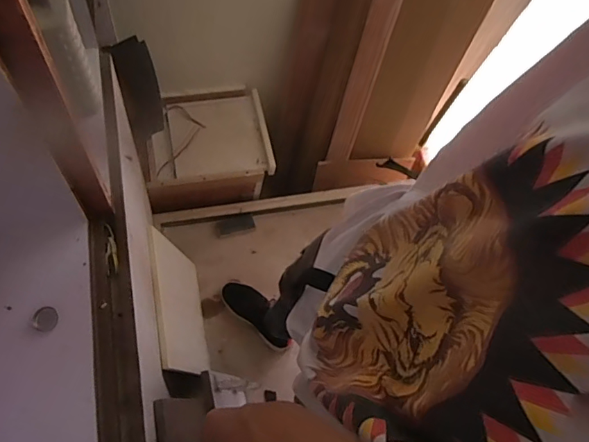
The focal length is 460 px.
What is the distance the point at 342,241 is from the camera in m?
0.596

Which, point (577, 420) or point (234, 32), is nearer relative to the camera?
point (577, 420)

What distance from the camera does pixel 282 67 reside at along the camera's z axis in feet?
4.825

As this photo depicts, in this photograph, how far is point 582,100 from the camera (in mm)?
235

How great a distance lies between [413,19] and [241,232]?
78.3cm

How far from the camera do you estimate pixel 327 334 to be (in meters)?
0.412

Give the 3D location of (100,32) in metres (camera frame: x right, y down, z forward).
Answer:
(-0.544, -0.532, 1.212)

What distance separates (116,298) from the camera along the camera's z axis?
0.653 m

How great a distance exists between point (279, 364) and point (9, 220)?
3.092 feet

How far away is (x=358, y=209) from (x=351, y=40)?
0.922m

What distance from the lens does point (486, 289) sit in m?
0.261

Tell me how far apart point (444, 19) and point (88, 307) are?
1184 millimetres

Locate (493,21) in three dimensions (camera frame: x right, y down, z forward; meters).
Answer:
(0.576, -0.592, 1.477)

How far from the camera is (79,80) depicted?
0.652 m

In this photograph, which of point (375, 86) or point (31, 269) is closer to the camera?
point (31, 269)

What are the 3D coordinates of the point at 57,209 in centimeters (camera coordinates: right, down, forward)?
(-35.1, -1.7, 63.0)

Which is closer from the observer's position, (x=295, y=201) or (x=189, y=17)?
(x=189, y=17)

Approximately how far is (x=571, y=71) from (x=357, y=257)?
25.2 cm

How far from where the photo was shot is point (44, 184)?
62.1 centimetres

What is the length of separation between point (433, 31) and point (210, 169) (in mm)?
748

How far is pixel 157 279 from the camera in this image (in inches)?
43.10

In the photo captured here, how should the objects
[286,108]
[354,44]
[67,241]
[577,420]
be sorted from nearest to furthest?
[577,420] < [67,241] < [354,44] < [286,108]

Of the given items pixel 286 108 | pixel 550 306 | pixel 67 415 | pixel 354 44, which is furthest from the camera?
pixel 286 108
